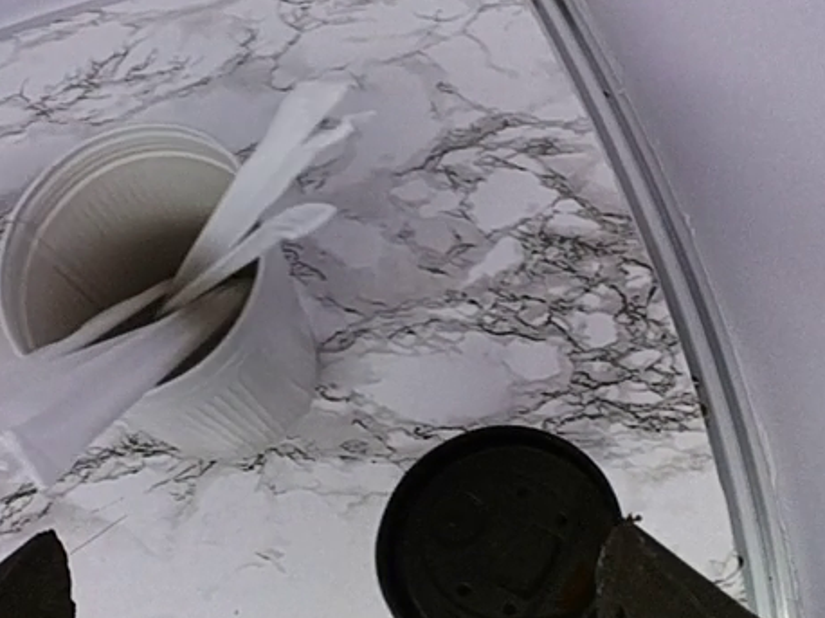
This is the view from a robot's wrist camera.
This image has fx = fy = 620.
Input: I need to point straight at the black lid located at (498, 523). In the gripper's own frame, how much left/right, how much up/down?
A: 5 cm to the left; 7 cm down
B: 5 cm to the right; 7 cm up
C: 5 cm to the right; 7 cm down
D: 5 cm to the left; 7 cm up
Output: C
